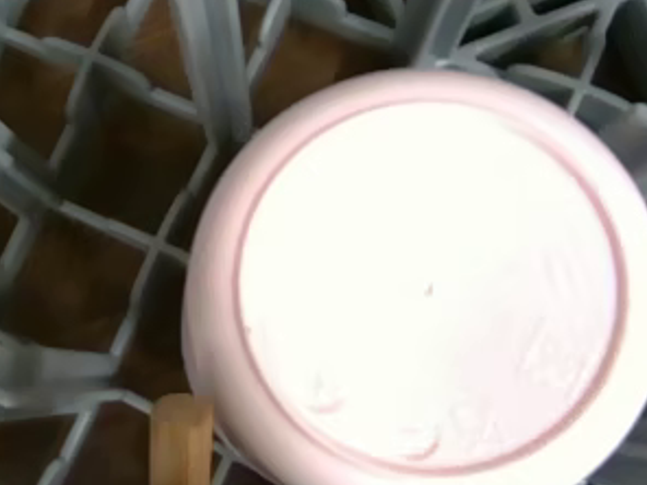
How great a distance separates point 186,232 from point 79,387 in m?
0.054

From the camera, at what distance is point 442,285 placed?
0.089 m

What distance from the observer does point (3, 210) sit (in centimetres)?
19.1

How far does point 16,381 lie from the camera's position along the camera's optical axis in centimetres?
10.3

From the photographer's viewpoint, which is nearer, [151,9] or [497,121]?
[497,121]

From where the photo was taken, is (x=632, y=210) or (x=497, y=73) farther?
(x=497, y=73)

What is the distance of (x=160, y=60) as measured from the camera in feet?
0.651

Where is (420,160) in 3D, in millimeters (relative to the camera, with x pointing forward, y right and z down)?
(91, 11, -10)

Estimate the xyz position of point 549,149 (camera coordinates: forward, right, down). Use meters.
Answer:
(0.092, 0.026, -0.011)

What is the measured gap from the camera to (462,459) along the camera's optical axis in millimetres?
86

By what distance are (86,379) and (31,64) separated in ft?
0.343

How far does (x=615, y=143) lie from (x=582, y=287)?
37 mm

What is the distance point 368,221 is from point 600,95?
11.9cm

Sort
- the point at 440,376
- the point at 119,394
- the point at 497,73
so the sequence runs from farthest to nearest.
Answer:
1. the point at 497,73
2. the point at 119,394
3. the point at 440,376

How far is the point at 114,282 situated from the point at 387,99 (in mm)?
120

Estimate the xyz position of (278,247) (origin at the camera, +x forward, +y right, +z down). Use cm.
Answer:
(8.7, -0.6, 0.1)

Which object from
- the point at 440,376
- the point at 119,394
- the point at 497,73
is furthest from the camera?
the point at 497,73

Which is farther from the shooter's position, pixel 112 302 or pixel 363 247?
pixel 112 302

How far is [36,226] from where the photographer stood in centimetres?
18.5

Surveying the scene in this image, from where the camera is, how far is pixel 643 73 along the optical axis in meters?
0.203

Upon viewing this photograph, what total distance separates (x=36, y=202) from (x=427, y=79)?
12.0 cm

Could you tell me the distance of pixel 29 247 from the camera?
0.187m

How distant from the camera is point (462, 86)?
0.304 ft
